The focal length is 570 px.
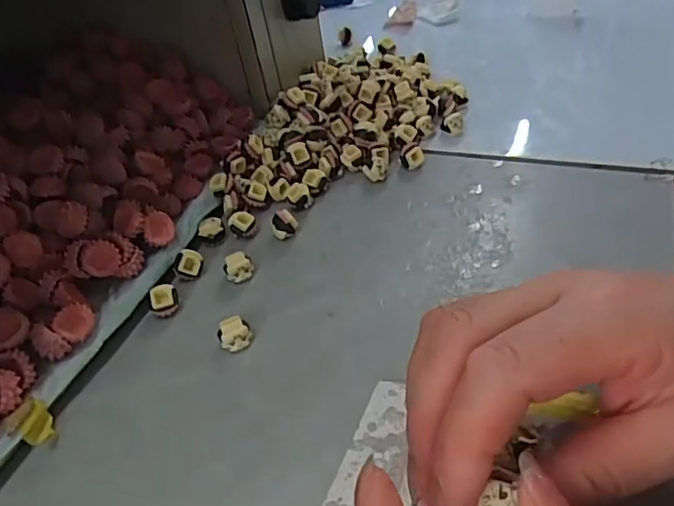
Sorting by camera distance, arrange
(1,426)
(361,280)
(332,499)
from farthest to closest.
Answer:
(361,280), (1,426), (332,499)

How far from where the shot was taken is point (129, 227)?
0.319m

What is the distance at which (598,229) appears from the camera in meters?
0.324

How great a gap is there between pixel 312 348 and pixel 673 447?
0.160 metres

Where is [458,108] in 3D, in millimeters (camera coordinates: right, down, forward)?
(90, -107, 421)

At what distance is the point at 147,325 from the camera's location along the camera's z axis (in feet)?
1.006

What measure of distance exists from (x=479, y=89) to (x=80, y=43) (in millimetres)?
295

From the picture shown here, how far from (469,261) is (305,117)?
153 mm

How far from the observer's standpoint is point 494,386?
15.4 cm

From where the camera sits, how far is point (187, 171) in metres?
0.367

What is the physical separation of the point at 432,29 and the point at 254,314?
0.356m

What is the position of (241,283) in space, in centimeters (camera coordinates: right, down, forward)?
(-5.4, 1.7, 32.3)

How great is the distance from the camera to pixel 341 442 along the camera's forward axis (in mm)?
243

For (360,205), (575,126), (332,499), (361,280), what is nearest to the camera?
(332,499)

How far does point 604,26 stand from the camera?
50.9 cm

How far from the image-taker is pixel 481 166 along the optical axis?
14.73 inches

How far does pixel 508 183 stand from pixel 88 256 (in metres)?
0.249

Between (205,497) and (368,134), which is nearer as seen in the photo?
(205,497)

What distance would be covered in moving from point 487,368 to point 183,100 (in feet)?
0.982

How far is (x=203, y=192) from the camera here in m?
0.367

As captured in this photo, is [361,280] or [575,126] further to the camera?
[575,126]

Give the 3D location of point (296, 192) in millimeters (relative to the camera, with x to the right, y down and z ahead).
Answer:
(-25, -37, 357)

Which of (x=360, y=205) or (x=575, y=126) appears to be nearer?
(x=360, y=205)
